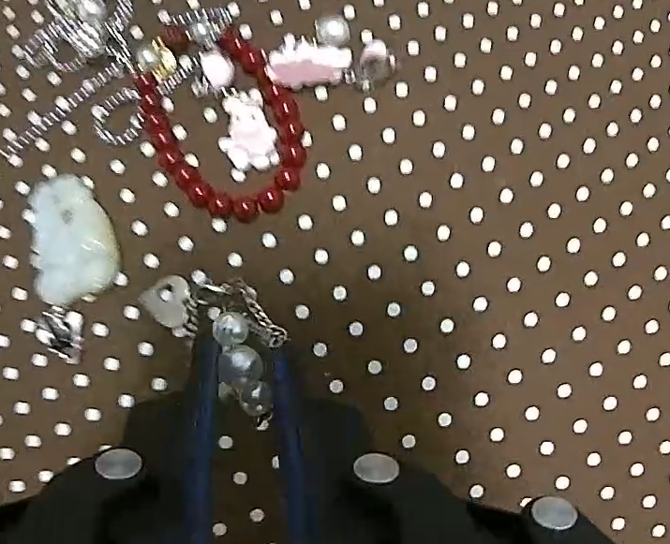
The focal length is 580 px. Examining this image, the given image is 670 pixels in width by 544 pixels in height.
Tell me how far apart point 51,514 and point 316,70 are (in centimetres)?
15.1

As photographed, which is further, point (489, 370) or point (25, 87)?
point (25, 87)

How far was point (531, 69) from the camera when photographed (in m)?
0.185

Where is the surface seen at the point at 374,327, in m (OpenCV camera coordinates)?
(0.012, 0.016, 0.170)

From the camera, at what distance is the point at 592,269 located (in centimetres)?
17.1

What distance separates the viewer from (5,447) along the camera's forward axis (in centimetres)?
16.5

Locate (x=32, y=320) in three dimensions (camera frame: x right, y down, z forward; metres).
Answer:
(-0.099, 0.018, 0.173)

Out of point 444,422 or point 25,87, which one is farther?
point 25,87

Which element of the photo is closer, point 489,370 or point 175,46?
point 489,370

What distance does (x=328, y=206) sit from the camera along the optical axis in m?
0.178

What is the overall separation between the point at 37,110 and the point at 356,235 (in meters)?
0.127

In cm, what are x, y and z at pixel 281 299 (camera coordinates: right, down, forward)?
(-1.6, 0.8, 17.3)

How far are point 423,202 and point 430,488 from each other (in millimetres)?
114

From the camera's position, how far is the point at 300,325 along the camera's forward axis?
171 millimetres

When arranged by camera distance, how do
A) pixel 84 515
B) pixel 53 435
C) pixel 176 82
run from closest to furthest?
pixel 84 515
pixel 53 435
pixel 176 82

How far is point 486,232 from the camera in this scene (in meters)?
0.175

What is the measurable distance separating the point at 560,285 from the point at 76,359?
0.154 metres

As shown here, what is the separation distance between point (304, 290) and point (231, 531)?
3.00 inches

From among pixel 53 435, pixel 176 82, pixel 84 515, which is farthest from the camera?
pixel 176 82

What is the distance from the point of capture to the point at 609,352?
166 millimetres

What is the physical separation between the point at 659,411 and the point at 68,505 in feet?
0.552

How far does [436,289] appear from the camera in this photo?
172mm

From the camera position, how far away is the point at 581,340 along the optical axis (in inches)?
6.59
